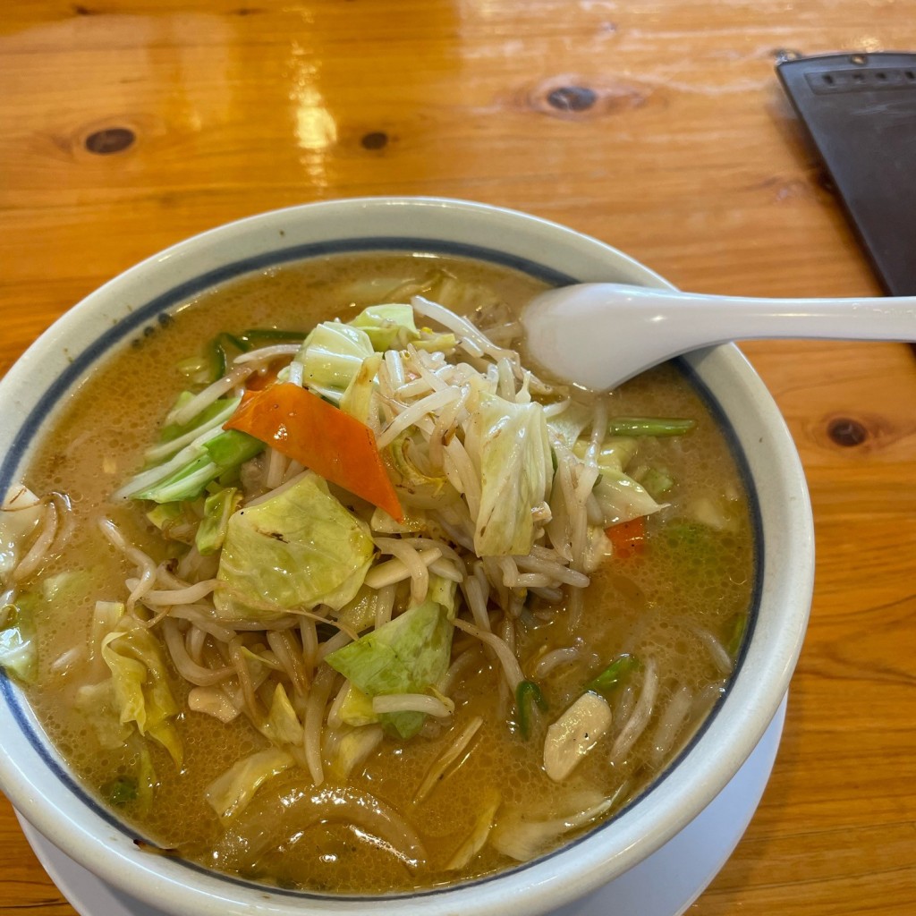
Give your best guess for how wide the green cabbage piece at pixel 292,554 is.
39 mm
the depth at the carrot slice at pixel 318,441?
271 mm
Not the pixel distance, the real one: how far is the carrot slice at pixel 318,441 from the green cabbage piece at pixel 292,554?
28 mm
